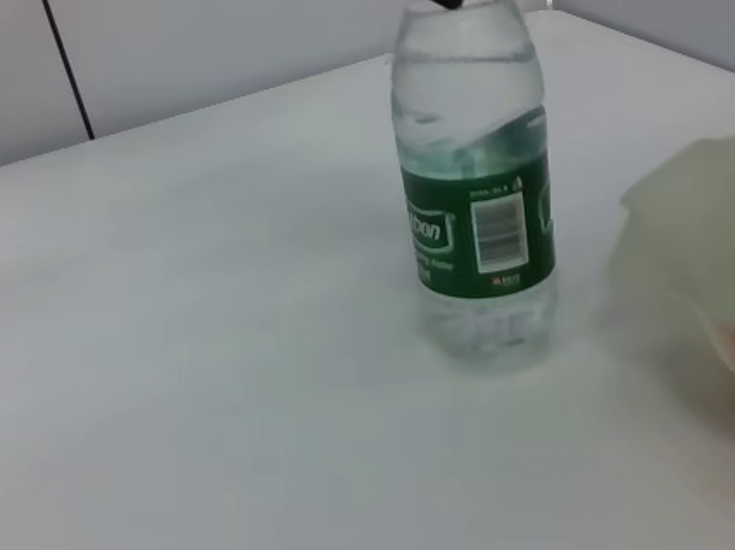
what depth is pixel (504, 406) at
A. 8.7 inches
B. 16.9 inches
B
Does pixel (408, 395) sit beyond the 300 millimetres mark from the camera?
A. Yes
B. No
A
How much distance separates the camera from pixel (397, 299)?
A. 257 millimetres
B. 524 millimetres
B
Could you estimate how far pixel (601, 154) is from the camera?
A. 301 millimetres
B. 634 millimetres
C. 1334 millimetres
B
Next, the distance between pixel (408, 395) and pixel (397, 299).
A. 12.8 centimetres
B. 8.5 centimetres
B
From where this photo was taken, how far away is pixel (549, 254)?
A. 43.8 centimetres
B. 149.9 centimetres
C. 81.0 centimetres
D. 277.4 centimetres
A
